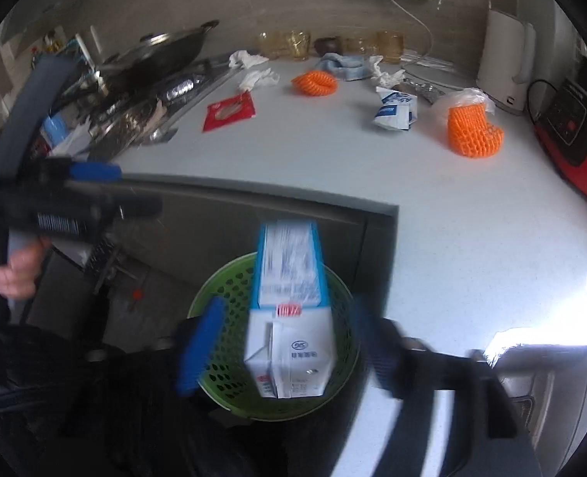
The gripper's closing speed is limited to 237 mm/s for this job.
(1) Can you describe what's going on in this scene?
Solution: A gripper is reaching towards a pale kitchen counter, with a blue-and-white carton near its jaws, above a round green bin. Orange foam nets, crumpled tissues and small packets are scattered on the counter. A pan and utensils are at the back left, and a kettle is at the back right.
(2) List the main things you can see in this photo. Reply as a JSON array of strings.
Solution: ["countertop", "blue-and-white carton", "green round bin", "orange foam nets", "red packet", "blue-and-white packet", "crumpled white tissues", "white kettle", "red and black appliance", "pan", "glass jars", "metal sink", "gripper jaws"]
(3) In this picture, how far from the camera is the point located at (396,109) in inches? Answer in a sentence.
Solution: The camera is 10.2 inches from the point located at (396,109).
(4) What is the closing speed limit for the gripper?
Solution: 237 mm/s
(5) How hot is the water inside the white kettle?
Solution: The photo can't show that.
